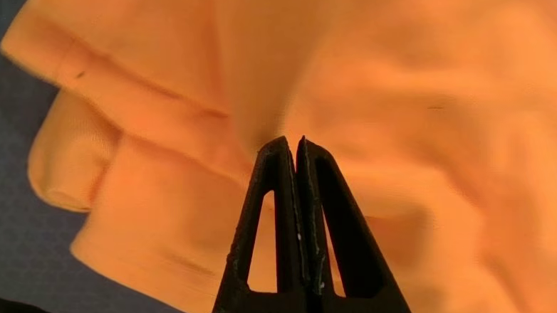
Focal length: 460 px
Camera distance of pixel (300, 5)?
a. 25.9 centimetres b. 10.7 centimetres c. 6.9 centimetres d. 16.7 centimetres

b. 10.7 centimetres

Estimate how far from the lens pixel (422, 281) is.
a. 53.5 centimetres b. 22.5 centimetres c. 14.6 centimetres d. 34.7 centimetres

c. 14.6 centimetres

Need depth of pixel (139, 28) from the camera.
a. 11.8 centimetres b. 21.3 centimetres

a. 11.8 centimetres

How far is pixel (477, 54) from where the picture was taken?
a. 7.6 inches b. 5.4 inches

b. 5.4 inches

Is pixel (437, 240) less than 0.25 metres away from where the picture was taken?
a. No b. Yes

b. Yes

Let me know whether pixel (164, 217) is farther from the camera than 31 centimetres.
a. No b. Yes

a. No

